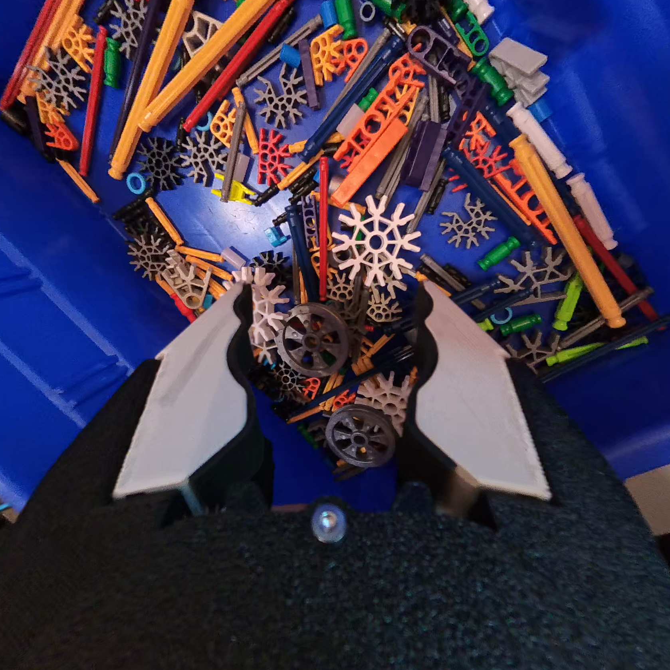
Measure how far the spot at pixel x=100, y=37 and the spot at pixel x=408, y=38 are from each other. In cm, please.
The distance is about 12.8 cm.
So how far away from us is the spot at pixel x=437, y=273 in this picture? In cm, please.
14.6 cm from the camera.
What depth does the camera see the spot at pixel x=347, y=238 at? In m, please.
Its depth is about 0.135 m.
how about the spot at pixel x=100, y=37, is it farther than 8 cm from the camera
yes
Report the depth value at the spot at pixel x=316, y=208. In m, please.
That's 0.139 m.
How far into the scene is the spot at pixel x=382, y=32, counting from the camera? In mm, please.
It's about 113 mm away.
